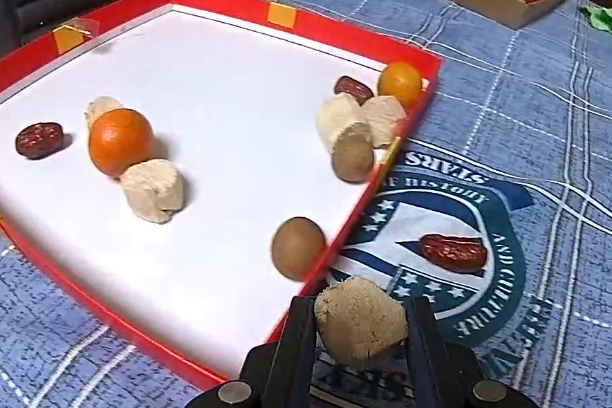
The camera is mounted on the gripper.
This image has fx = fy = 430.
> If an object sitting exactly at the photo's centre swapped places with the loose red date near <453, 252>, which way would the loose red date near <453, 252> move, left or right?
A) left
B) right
A
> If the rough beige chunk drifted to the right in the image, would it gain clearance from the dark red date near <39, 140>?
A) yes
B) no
A
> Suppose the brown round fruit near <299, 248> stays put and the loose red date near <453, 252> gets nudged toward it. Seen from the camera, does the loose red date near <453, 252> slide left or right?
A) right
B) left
B
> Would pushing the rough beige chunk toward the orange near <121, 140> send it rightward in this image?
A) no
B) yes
A
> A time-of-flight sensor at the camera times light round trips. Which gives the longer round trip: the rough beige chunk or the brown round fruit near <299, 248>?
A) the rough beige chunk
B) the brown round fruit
B
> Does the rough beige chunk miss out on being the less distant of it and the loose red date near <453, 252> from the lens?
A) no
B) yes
A
